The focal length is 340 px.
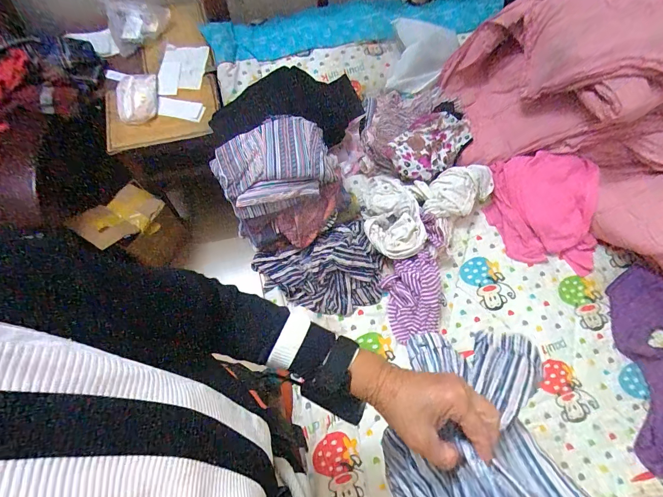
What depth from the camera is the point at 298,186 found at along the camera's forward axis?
0.764 metres

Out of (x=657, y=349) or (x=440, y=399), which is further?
(x=657, y=349)

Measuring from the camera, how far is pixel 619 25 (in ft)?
2.446

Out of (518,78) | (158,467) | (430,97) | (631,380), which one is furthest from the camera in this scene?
(430,97)

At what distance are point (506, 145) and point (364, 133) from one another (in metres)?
0.401

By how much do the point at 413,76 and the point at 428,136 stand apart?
255 mm

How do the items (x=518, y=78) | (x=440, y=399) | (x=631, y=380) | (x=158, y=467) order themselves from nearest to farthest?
(x=158, y=467), (x=440, y=399), (x=631, y=380), (x=518, y=78)

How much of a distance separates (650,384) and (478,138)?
2.469 feet

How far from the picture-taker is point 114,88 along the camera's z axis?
919 mm

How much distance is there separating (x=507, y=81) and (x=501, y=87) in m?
0.020

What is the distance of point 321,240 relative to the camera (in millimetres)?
883

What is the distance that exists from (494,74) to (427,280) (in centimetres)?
64.3

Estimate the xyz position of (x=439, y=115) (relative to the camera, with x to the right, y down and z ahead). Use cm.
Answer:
(30.1, -37.4, 97.3)

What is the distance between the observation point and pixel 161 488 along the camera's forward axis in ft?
0.616

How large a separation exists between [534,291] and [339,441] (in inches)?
24.55

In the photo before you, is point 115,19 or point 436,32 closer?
point 115,19

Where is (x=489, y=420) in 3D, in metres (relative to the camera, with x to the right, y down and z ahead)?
(0.143, 0.155, 0.315)

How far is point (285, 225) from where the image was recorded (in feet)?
2.681

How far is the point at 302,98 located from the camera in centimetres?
105.9

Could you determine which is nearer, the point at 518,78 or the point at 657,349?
the point at 657,349

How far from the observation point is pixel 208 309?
36.0cm

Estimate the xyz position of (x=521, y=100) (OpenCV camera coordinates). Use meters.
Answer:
(0.511, -0.398, 0.938)

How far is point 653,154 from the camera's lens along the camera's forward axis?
84.3 centimetres
